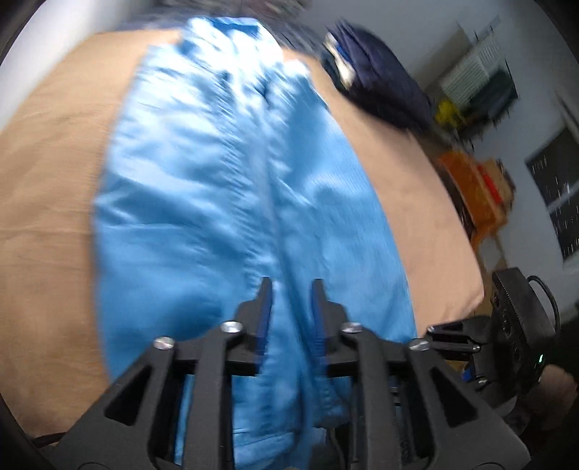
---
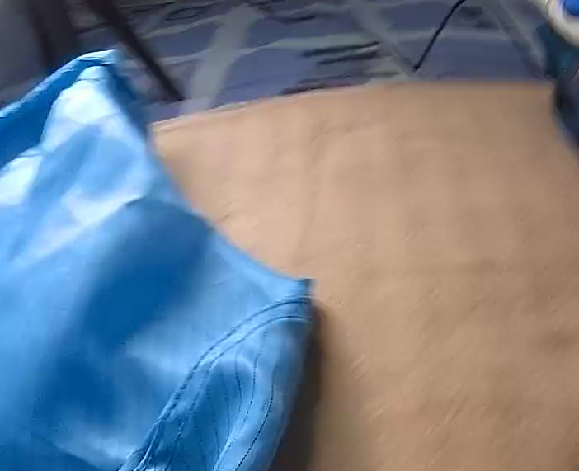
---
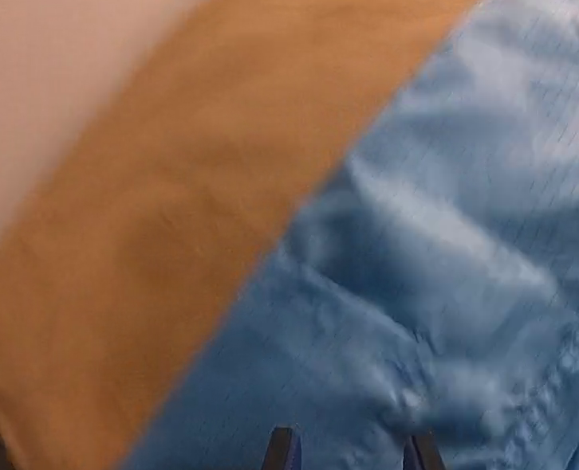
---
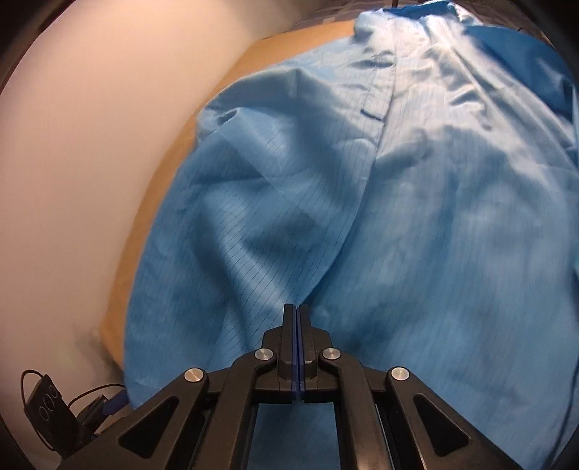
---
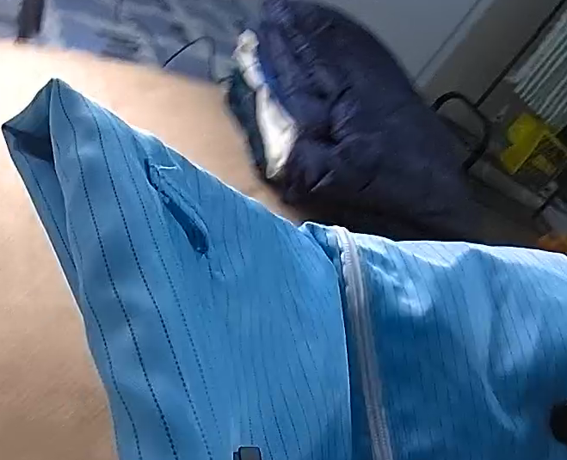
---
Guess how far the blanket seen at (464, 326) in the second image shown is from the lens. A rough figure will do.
Depth: 160mm.

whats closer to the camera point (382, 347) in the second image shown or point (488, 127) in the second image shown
Point (382, 347) in the second image shown is in front.

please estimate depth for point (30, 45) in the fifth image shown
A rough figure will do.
It's about 583mm away.

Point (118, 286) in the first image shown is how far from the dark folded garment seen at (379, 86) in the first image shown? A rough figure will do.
That's roughly 539mm.

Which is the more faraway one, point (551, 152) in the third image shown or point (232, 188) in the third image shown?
Point (232, 188) in the third image shown is deeper.

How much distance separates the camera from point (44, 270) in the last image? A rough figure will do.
The camera is 348mm from point (44, 270) in the last image.

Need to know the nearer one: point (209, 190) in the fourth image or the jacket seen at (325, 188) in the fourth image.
The closer one is the jacket seen at (325, 188) in the fourth image.

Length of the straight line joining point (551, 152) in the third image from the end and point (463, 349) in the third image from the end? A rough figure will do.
Approximately 84mm.

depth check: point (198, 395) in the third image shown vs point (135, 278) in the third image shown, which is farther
Probably point (135, 278) in the third image shown.

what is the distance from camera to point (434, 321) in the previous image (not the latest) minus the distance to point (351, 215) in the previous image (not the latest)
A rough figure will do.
-37mm, approximately.

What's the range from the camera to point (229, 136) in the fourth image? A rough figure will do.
Estimated at 176mm.

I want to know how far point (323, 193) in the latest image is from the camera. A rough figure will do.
Its depth is about 511mm.

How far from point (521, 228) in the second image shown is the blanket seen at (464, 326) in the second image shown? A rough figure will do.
I'd say 57mm.

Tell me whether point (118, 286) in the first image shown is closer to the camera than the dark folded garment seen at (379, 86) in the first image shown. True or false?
true

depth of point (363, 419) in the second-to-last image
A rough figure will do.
Roughly 46mm from the viewpoint.

